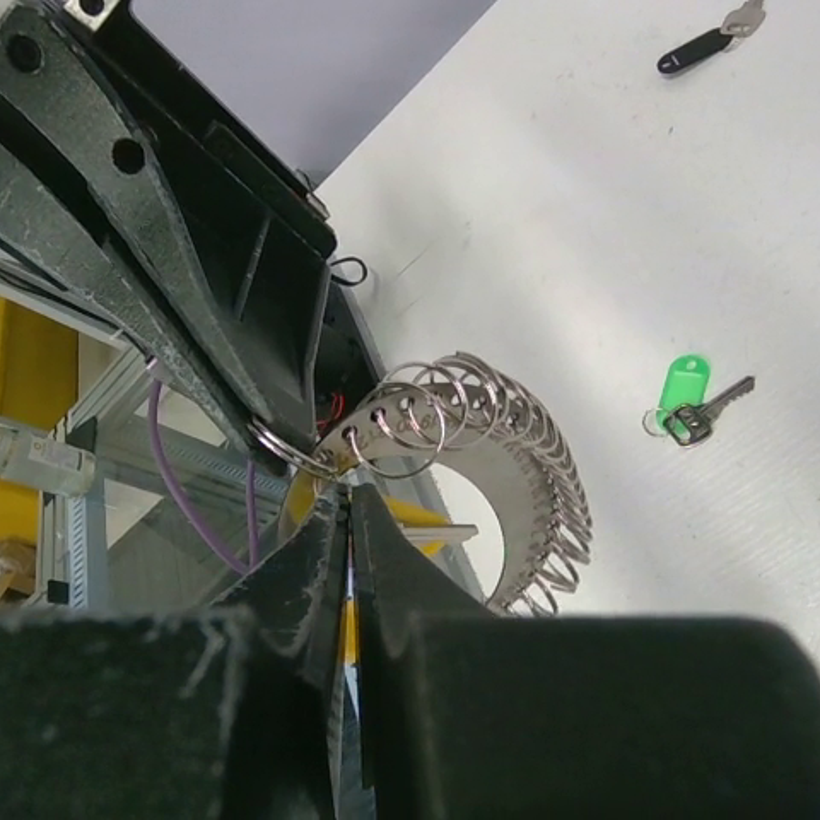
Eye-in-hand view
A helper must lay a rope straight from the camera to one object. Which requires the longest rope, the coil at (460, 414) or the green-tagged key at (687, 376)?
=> the green-tagged key
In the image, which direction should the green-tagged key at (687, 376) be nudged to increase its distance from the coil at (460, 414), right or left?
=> right
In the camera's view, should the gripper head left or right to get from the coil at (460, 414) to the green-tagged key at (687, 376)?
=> right
